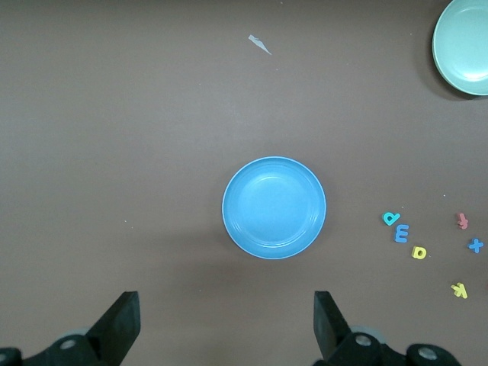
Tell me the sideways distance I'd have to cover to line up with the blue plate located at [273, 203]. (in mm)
Roughly 62 mm right for the blue plate located at [273, 203].

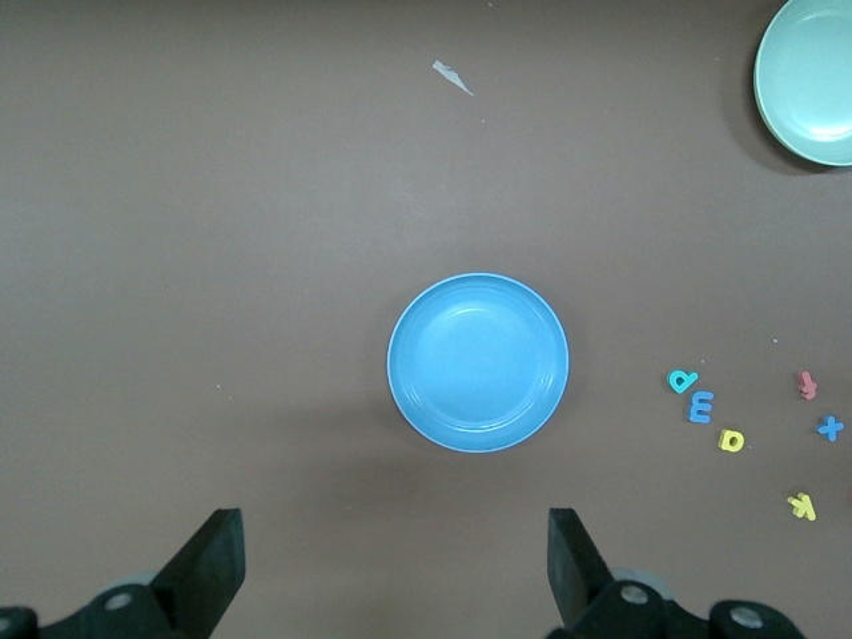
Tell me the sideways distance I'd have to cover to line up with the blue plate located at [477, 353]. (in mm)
Roughly 62 mm right for the blue plate located at [477, 353].

